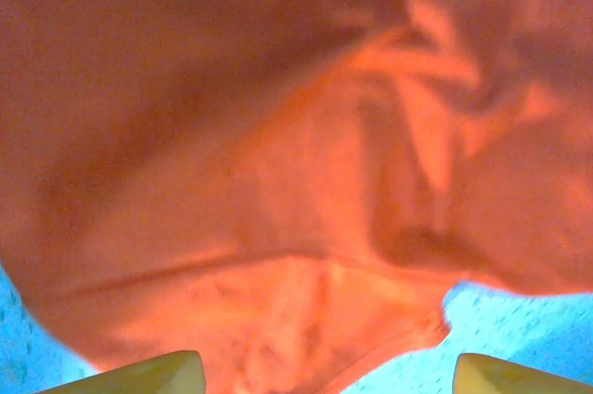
Q: Euclidean distance, fingertips → the orange fabric located at [256, 179]? No need to be exact. Say it as you would aloud.
A: Nine centimetres
